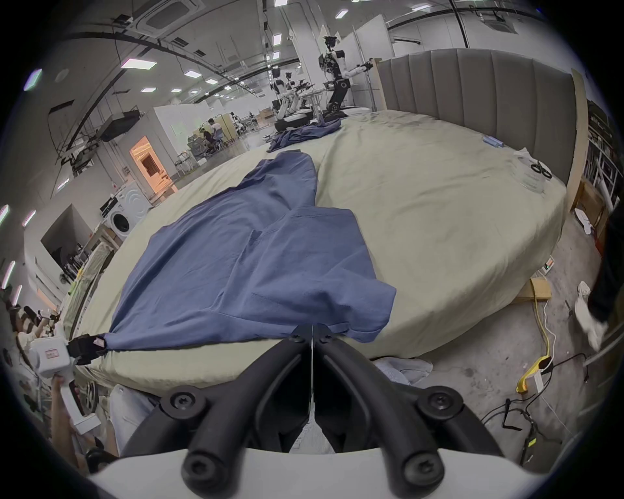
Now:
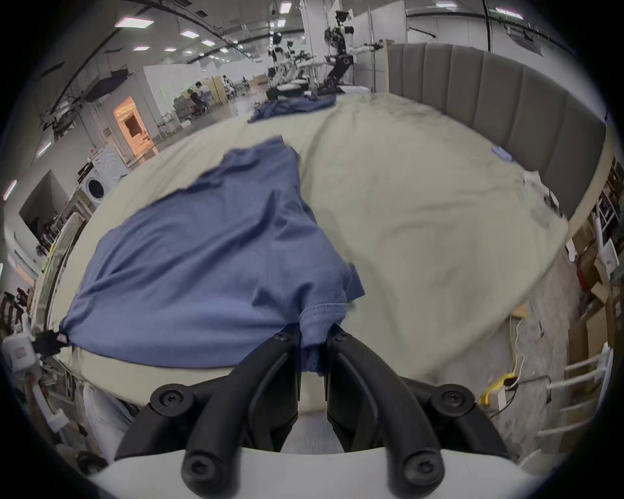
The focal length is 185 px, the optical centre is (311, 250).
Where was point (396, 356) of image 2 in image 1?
[416, 294]
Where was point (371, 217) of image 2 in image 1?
[381, 205]
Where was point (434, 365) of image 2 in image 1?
[451, 300]
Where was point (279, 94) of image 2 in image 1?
[287, 125]
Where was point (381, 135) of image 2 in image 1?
[384, 146]
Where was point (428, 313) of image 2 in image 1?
[436, 261]
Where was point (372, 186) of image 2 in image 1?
[379, 185]
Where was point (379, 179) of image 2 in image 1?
[384, 179]
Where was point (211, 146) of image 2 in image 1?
[238, 174]
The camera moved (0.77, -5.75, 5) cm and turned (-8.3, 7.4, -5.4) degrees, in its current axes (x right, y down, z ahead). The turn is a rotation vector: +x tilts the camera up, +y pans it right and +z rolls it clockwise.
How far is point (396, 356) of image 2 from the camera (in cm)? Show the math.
In image 1: (416, 294)
Lens distortion: too large to triangulate
Depth by eye ≈ 12.1 cm
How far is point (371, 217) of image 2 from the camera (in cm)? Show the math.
In image 1: (381, 205)
Lens distortion: small
Without the rotation = (381, 205) rotated by (8.3, -7.4, 5.4) degrees = (362, 184)
Parallax in y = 184 - 217 = -33 px
Pixels from centre = 184 - 250 = -66 px
Depth = (focal length × move down - pixels from centre × move ahead) / parallax = (185 × (-5.75) - (-66) × 5) / (-33) = (-1063.75 - (-330)) / (-33) = -733.75 / (-33) = 22.2 cm
